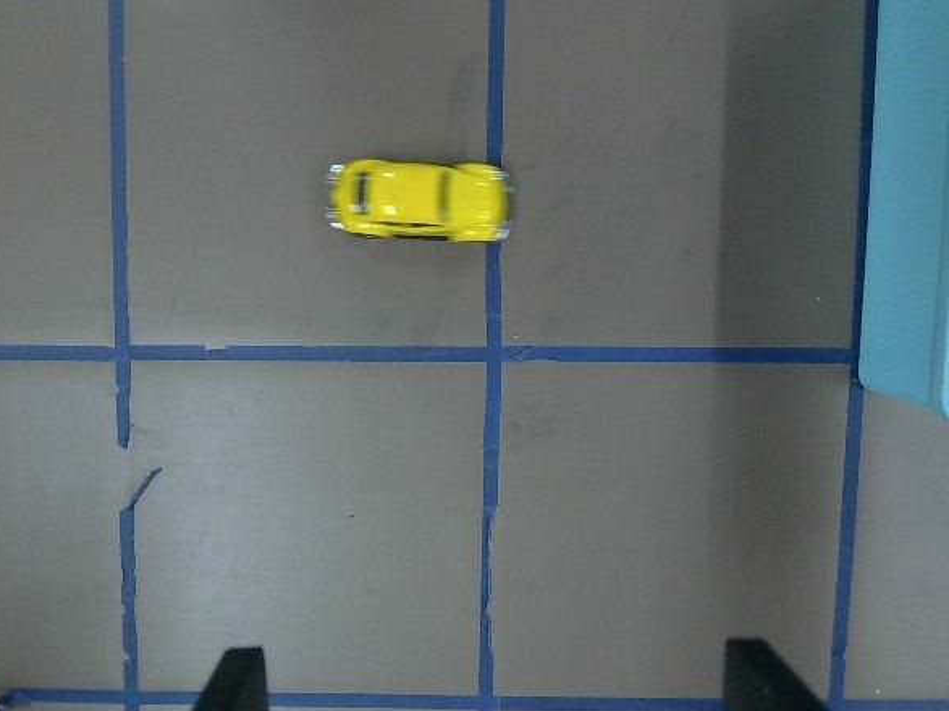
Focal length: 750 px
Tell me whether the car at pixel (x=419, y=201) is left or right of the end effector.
left
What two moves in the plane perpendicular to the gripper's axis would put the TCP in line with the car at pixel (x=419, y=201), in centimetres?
left by 2.3, up by 14.5
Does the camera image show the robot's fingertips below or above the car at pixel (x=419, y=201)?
below
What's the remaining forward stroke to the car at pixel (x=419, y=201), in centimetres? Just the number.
31.7
